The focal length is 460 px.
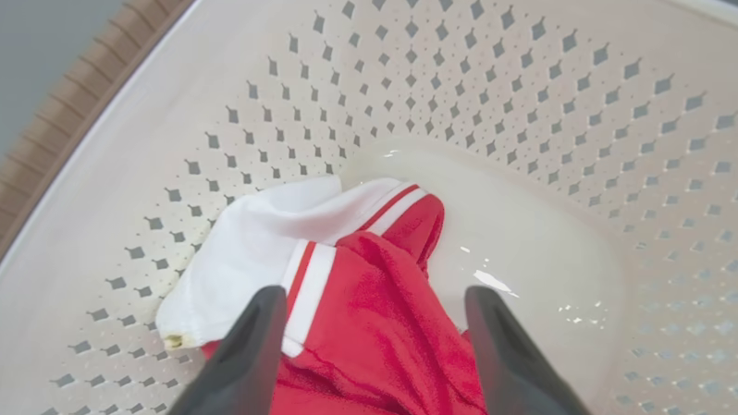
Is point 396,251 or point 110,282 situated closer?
point 110,282

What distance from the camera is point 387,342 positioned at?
0.17 meters

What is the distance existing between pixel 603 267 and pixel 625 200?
44 mm

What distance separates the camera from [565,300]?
236mm

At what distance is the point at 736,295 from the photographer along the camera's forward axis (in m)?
0.16

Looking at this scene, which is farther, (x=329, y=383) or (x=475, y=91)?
(x=475, y=91)

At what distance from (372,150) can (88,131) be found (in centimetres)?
14.9

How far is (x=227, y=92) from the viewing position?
163 mm

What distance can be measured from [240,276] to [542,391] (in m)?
0.14

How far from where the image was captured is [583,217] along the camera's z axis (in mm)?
232

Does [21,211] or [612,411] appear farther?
[612,411]

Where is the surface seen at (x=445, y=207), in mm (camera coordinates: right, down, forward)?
(43, 1, 256)

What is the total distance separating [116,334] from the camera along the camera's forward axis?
16.2cm

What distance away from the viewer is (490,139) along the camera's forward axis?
0.751 ft

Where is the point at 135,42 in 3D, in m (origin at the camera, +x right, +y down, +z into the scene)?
(-0.064, -0.045, 0.128)

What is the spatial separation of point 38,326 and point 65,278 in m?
0.02

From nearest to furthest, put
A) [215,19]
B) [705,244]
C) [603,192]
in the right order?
[215,19], [705,244], [603,192]

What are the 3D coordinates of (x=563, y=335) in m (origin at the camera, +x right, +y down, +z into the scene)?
(0.102, 0.067, 0.230)

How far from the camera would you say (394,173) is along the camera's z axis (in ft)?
0.84

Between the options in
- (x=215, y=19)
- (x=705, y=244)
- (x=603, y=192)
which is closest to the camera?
(x=215, y=19)

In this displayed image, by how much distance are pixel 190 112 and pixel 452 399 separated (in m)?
0.14

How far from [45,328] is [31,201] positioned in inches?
1.64

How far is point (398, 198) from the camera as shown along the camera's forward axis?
0.23 meters
